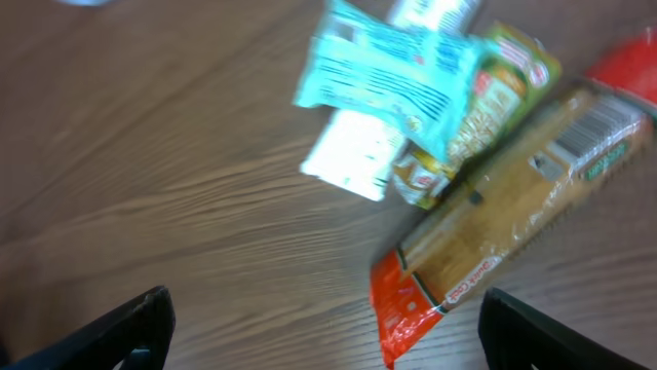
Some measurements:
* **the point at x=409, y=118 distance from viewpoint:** 23.2 cm
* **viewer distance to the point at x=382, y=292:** 27.9 cm
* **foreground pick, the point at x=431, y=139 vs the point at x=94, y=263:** The point at x=431, y=139
